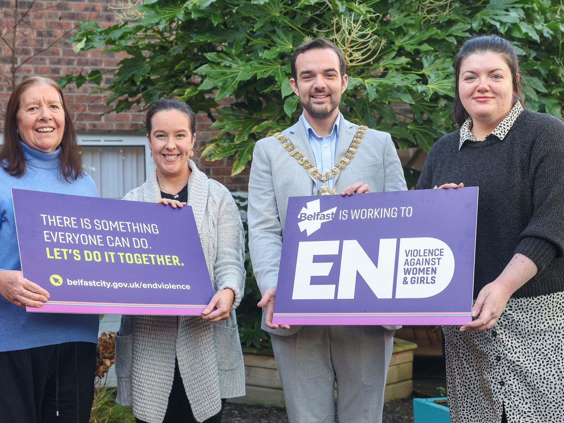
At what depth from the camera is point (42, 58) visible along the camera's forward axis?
19.7 ft

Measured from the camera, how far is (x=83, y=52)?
6.08 m

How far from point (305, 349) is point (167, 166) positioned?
36.5 inches

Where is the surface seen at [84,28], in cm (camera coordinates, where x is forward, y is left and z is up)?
(501, 152, 141)

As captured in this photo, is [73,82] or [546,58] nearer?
[546,58]

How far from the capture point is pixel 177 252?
263 centimetres

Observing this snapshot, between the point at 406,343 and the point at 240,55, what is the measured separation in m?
2.90

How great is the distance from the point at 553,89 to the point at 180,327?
351 cm

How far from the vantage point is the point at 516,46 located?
4688 mm

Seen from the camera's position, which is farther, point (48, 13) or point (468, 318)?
point (48, 13)

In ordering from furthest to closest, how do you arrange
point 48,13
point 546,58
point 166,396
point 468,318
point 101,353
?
point 48,13, point 546,58, point 101,353, point 166,396, point 468,318

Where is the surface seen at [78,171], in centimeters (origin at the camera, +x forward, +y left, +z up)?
(267, 83, 16)

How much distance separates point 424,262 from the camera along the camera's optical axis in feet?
7.52

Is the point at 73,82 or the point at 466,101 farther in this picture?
the point at 73,82

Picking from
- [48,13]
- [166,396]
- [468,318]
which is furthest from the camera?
[48,13]

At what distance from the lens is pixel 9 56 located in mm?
5918

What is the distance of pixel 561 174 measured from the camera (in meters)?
2.17

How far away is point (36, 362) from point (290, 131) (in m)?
1.33

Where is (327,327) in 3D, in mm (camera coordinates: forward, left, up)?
(2588, -178, -457)

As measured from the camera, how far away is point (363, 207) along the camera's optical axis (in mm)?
2443

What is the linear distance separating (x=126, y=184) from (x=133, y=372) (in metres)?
4.07

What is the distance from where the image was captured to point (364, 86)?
4636 mm

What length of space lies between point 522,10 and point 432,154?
247 centimetres
